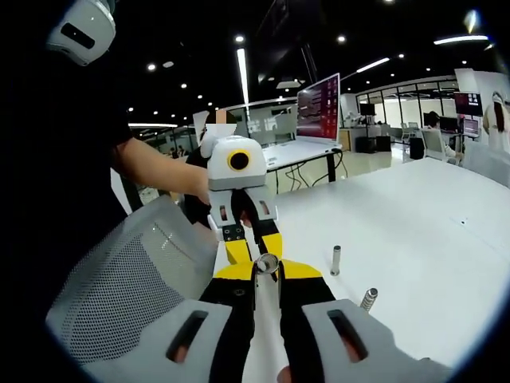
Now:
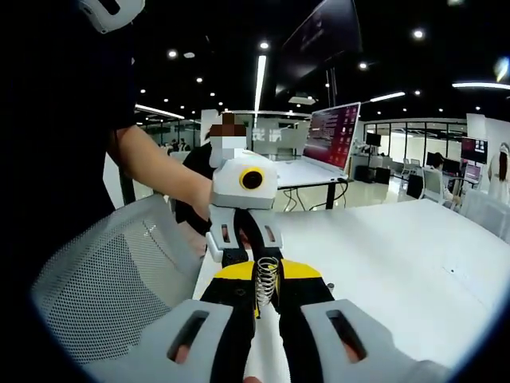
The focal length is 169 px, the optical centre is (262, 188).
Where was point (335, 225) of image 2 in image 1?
[340, 195]
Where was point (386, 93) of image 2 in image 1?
[371, 62]
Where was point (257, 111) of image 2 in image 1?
[248, 103]
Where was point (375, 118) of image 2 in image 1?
[365, 88]
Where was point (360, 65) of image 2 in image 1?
[338, 39]
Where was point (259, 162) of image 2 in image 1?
[243, 143]
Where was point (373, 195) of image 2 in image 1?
[377, 164]
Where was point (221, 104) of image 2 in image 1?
[211, 104]
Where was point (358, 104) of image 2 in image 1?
[338, 75]
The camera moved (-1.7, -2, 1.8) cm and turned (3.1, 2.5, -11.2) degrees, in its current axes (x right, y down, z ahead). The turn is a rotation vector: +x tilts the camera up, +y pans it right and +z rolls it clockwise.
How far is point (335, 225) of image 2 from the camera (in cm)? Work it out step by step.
Match in image 1: (340, 195)
Lens distortion: too large to triangulate
Depth by eye ≈ 49.9 cm
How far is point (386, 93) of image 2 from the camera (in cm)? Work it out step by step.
Match in image 1: (371, 62)
Lens distortion: too large to triangulate
Depth by eye ≈ 313.7 cm
